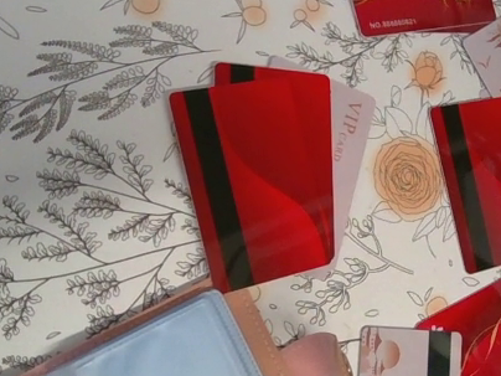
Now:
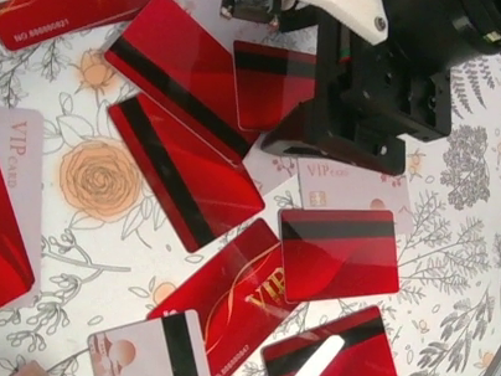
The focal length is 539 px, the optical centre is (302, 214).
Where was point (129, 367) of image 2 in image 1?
[390, 371]
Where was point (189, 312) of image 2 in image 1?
[454, 333]
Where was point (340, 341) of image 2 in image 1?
out of view
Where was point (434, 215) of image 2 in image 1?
out of view
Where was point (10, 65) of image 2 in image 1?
[359, 48]
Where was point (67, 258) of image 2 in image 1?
[363, 244]
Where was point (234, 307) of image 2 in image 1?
[496, 343]
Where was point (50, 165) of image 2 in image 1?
[370, 150]
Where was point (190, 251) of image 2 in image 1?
[468, 272]
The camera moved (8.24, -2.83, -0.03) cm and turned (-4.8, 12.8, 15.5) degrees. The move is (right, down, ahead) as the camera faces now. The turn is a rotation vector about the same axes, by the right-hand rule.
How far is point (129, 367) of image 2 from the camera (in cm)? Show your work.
In image 1: (390, 371)
Lens distortion: small
Corrected for the turn = (390, 371) rotated by (4.8, -12.8, -15.5) degrees = (301, 309)
Parallax in x = 301 − 129 = 172 px
Pixels from centre = 301 − 302 = -1 px
Depth = (focal length × move right − pixels from centre × move ahead) / parallax = (539 × 8.24 − (-1) × (-0.03)) / 172 = (4441.36 − 0.03) / 172 = 4441.33 / 172 = 25.8 cm
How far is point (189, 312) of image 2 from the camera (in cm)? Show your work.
In image 1: (454, 333)
Lens distortion: small
Corrected for the turn = (454, 333) rotated by (4.8, -12.8, -15.5) degrees = (349, 256)
Parallax in x = 349 − 189 = 160 px
Pixels from centre = 349 − 302 = 47 px
Depth = (focal length × move right − pixels from centre × move ahead) / parallax = (539 × 8.24 − 47 × (-0.03)) / 160 = (4441.36 − (-1.41)) / 160 = 4442.77 / 160 = 27.8 cm
